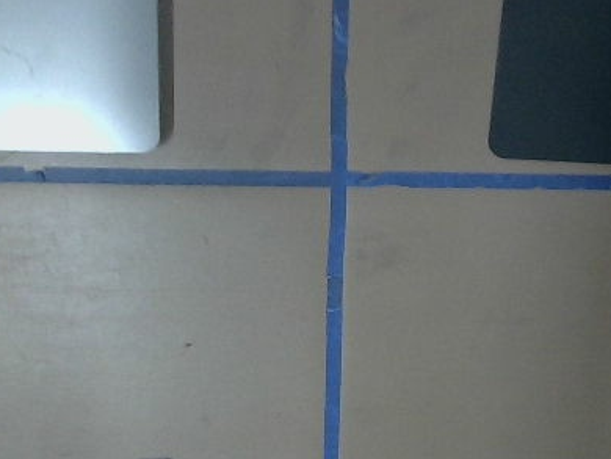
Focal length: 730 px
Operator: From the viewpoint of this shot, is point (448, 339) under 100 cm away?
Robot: Yes
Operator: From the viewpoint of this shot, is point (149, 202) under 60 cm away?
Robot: Yes
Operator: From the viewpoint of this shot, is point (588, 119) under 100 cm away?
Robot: Yes
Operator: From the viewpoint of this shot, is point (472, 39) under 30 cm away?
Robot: No
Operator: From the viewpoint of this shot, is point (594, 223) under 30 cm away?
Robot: No
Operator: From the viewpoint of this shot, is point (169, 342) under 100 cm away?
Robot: Yes
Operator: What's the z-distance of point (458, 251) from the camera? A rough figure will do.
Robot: The depth is 45 cm.
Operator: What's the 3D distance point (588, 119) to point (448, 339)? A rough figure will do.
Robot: I get 16 cm.
